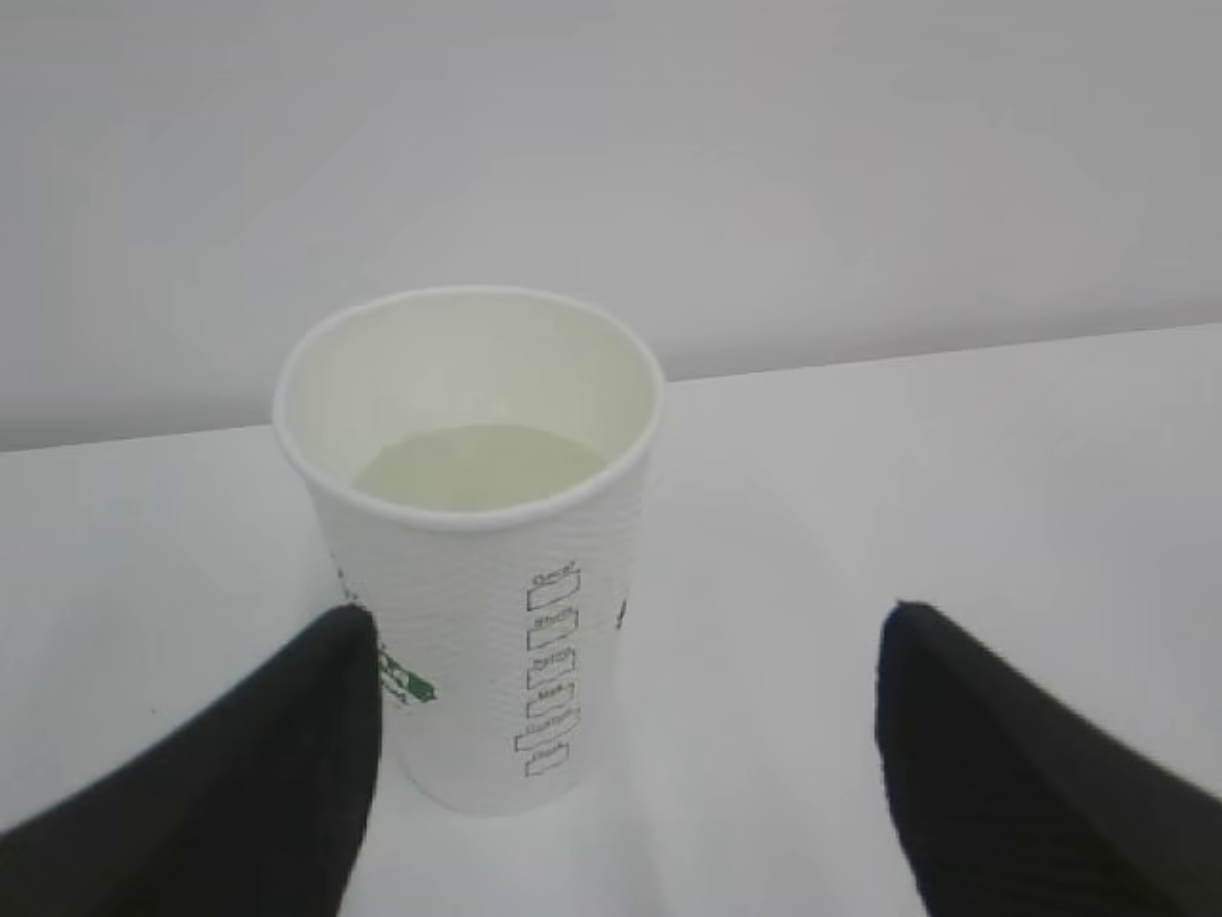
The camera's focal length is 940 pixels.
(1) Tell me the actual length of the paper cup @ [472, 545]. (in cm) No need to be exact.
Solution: 12
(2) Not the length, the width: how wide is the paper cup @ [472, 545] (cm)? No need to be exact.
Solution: 7
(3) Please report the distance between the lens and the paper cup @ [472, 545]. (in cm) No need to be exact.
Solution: 17
